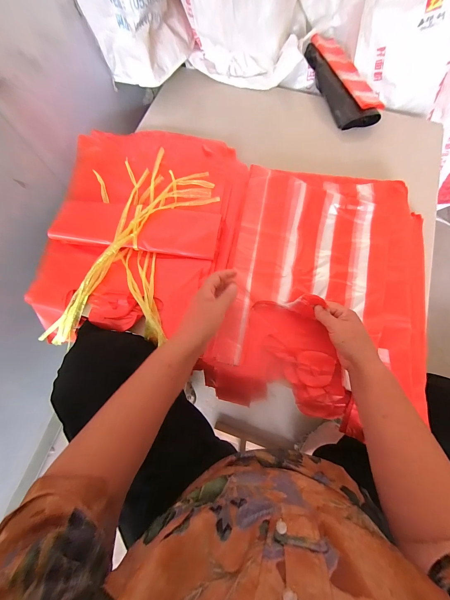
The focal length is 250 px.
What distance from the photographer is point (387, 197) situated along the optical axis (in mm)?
544

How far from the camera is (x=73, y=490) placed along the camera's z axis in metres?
0.25

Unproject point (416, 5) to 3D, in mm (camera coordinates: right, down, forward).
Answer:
(454, -697, 588)

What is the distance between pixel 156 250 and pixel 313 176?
382 mm

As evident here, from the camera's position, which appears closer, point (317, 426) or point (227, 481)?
point (227, 481)

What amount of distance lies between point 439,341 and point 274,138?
1030 mm

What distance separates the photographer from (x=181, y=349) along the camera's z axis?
0.34 meters

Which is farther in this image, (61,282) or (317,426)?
(317,426)

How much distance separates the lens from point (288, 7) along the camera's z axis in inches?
26.04

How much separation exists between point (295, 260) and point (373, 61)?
2.086 ft

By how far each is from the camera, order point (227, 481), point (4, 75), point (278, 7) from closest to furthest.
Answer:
point (227, 481) < point (4, 75) < point (278, 7)

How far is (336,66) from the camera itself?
68.9cm

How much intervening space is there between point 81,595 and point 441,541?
1.190 feet

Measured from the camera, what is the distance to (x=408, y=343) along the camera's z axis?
0.47 meters

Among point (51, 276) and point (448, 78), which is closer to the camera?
point (51, 276)

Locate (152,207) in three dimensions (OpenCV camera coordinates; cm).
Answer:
(-16.3, -20.7, 55.8)

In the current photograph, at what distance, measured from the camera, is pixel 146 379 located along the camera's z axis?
0.33 m

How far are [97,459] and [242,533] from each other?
0.17 metres

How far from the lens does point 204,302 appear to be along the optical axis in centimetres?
37.9

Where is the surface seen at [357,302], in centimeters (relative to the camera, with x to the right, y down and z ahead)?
(26.7, 0.5, 49.9)

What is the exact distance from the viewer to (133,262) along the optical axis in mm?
525

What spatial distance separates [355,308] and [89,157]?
0.69 meters

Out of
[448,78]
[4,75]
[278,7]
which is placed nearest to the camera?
[4,75]
